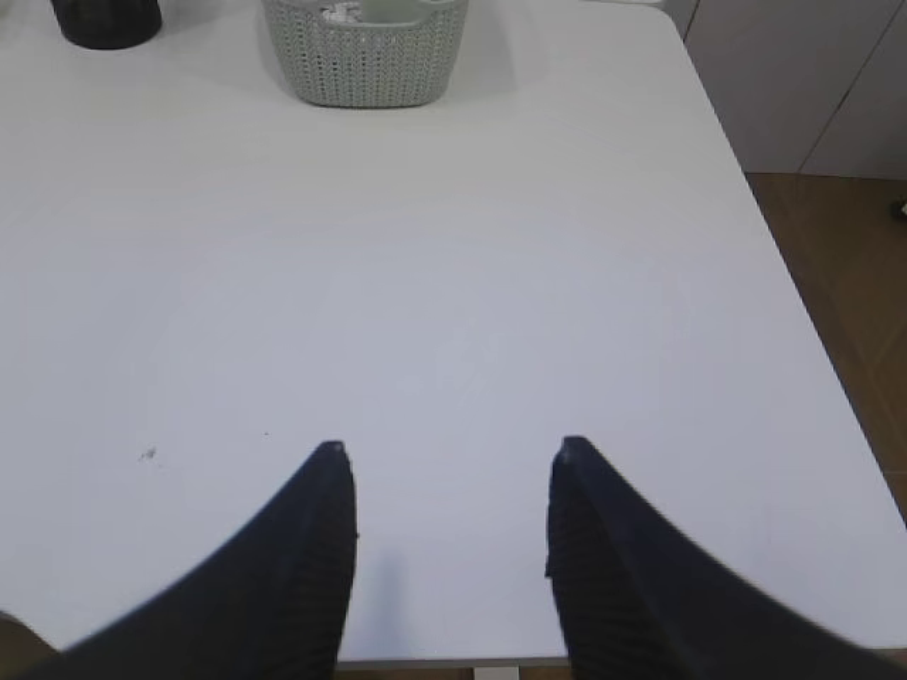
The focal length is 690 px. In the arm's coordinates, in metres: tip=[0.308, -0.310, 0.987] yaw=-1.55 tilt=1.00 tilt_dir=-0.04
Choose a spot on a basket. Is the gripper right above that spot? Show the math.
Basket: pixel (366, 57)
Going straight down, the gripper lands at: (391, 644)
Gap right in the picture ≈ -0.029 m
Gap up in the picture ≈ 0.381 m
Picture right, in the arm's axes = (cos(yaw), sin(yaw)) = (cos(-1.55), sin(-1.55)) = (0.021, -1.000)
Picture up, in the arm's axes = (-sin(yaw), cos(yaw)) = (1.000, 0.021)
Move = gap right × picture right + gap up × picture up = -0.029 × (0.021, -1.000) + 0.381 × (1.000, 0.021) = (0.380, 0.037) m
Goal = tip + move = (0.308, -0.310) + (0.380, 0.037) = (0.688, -0.273) m
Distance to move = √(0.380² + 0.037²) = 0.382 m
Lined up (within 0.02 m)? 0.382 ≥ 0.02, so no
